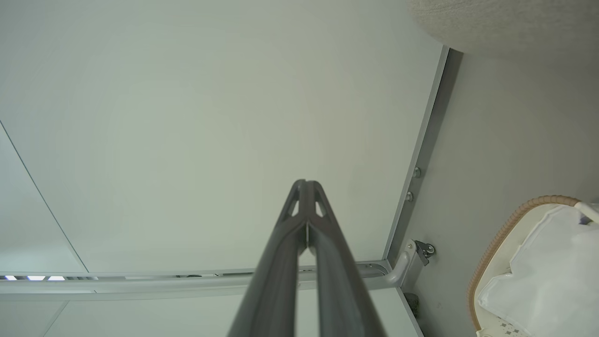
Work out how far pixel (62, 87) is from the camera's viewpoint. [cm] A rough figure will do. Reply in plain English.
Relative to the camera, pixel (62, 87) sits at a depth of 55 centimetres.
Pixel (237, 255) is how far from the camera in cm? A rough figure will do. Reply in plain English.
Looking through the camera, pixel (237, 255) is about 87 centimetres away.
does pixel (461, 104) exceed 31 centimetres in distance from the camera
yes
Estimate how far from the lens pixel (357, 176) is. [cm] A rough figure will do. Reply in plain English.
The camera is separated from pixel (357, 176) by 74 centimetres.
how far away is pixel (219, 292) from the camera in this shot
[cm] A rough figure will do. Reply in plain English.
The camera sees pixel (219, 292) at a depth of 79 centimetres.
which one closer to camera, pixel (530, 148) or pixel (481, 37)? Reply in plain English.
Looking at pixel (530, 148) and pixel (481, 37), what sits nearer the lens is pixel (481, 37).
